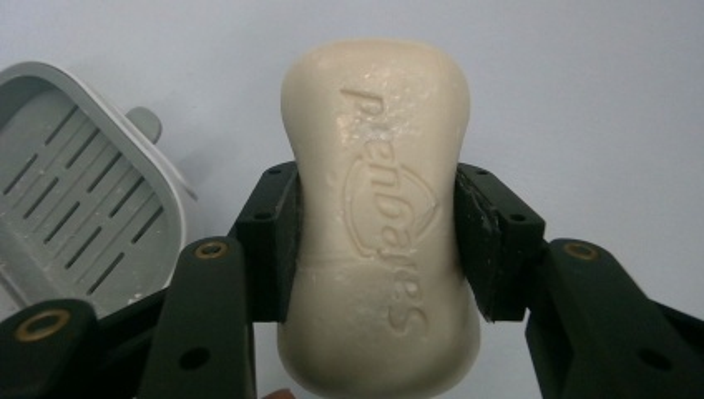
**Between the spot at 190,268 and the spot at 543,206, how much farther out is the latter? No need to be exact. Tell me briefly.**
138 millimetres farther.

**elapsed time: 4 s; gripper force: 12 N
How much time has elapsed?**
4 s

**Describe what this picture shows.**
A black gripper holds a cream embossed bar of soap above a plain pale surface, with a grey slotted soap dish at the left.

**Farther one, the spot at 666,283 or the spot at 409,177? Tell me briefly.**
Farther: the spot at 666,283

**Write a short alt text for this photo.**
A cream bar of soap between two black gripper jaws, with a grey slotted dish to the left.

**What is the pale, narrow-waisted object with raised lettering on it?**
It is a bar of soap.

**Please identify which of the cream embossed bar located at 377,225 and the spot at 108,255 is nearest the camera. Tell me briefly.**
I'd say the cream embossed bar located at 377,225.

